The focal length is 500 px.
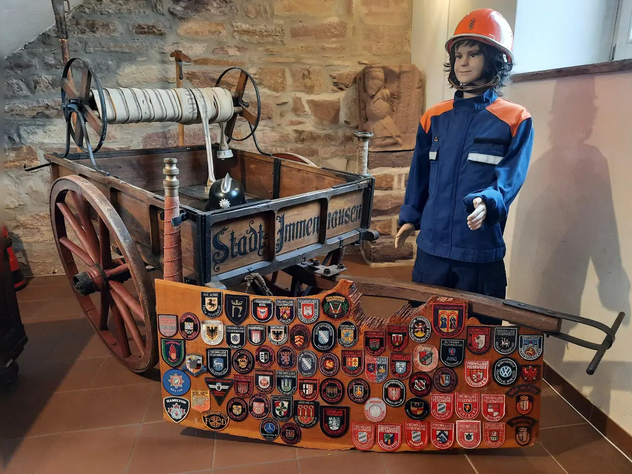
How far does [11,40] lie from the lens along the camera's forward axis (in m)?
2.72

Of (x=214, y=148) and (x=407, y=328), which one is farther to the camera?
(x=214, y=148)

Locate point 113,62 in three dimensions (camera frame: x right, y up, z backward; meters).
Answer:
(-1.26, 1.09, -3.13)

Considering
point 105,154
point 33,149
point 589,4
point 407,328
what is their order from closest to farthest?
point 407,328 < point 589,4 < point 105,154 < point 33,149

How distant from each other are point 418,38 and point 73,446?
3.00 metres

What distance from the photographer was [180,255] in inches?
63.9

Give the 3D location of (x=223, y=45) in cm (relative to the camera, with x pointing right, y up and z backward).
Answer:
(-61, 126, -328)

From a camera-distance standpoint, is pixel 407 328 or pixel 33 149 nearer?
pixel 407 328

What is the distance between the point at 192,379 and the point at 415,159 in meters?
1.16

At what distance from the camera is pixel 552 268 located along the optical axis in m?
2.01

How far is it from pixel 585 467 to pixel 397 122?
87.7 inches

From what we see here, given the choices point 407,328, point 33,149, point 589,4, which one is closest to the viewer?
point 407,328

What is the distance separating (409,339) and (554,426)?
720 millimetres

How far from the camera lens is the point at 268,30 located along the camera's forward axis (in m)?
3.32

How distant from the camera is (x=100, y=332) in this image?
221cm

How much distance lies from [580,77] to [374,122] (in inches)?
61.7

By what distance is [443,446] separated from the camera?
1655 mm

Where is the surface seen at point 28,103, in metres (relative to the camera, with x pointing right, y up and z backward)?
(-1.73, 0.81, -3.04)

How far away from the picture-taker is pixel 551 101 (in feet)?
6.40

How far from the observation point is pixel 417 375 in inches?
64.0

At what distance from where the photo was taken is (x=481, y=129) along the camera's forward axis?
1708 mm

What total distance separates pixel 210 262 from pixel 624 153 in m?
1.39

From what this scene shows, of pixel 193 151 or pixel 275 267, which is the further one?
pixel 193 151
